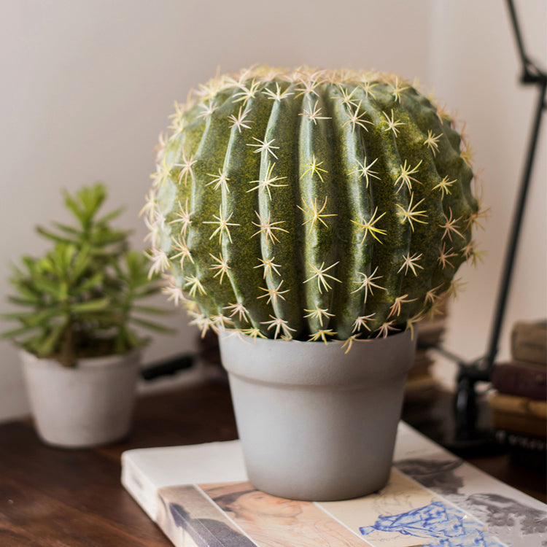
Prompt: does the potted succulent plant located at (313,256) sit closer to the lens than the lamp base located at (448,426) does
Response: yes

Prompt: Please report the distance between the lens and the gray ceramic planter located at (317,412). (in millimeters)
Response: approximately 784 millimeters

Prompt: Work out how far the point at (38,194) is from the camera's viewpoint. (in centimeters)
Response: approximately 113.3 centimeters

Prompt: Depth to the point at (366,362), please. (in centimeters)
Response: approximately 76.9 centimeters

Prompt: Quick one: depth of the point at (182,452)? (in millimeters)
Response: approximately 922 millimeters

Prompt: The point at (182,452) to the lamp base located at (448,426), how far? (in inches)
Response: approximately 12.6 inches

